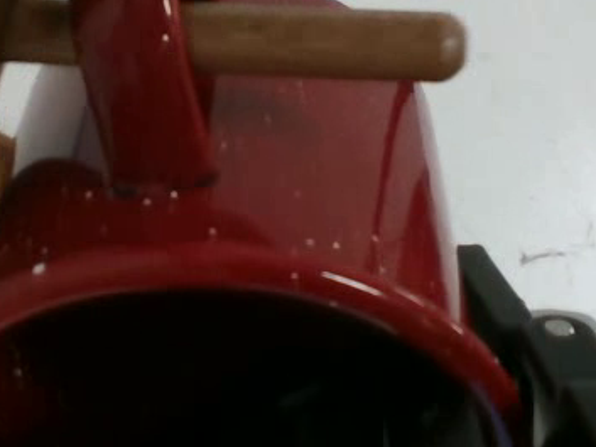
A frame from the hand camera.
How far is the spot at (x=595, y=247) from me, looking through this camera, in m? 0.393 m
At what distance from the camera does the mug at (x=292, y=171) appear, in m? 0.139 m
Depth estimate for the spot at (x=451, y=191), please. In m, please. 0.374 m
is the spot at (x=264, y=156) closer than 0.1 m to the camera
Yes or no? No
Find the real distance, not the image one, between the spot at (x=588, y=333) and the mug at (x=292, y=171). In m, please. 0.049 m
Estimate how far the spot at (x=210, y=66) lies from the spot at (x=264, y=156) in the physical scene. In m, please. 0.015 m
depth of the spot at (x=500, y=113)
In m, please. 0.408 m
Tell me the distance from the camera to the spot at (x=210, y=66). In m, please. 0.133 m
